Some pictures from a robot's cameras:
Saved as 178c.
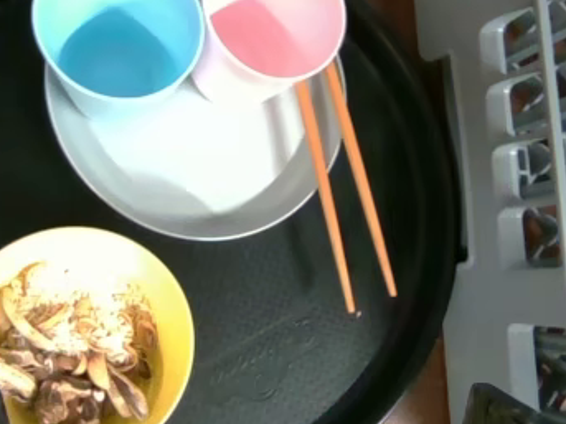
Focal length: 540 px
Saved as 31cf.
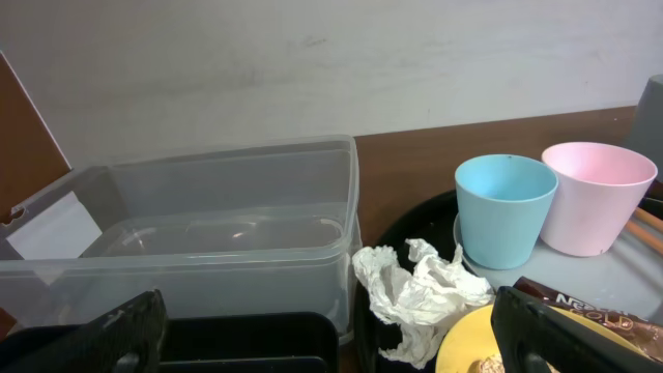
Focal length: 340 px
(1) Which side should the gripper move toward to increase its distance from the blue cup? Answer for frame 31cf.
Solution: Left
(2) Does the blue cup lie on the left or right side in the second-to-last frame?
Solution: Left
